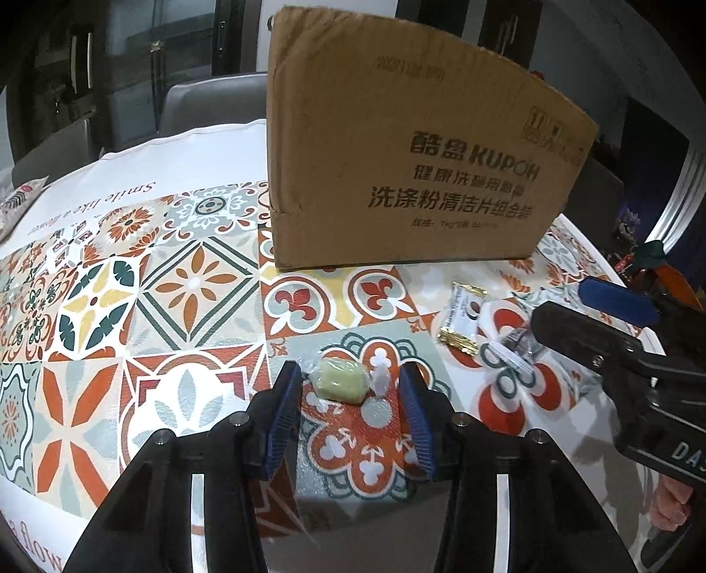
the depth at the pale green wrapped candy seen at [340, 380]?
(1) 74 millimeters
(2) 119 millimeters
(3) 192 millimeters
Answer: 2
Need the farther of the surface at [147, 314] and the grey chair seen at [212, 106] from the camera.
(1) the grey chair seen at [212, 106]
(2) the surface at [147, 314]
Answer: 1
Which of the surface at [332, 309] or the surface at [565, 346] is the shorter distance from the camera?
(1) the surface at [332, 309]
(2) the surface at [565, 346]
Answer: 2
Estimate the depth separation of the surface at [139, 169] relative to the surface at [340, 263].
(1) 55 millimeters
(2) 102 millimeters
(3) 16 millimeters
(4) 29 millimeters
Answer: 2
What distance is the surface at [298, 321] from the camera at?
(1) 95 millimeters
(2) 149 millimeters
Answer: 2
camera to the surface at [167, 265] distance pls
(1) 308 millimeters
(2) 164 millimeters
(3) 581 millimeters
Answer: 2
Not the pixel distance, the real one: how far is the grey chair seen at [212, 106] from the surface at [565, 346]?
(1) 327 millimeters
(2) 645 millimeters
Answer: 2
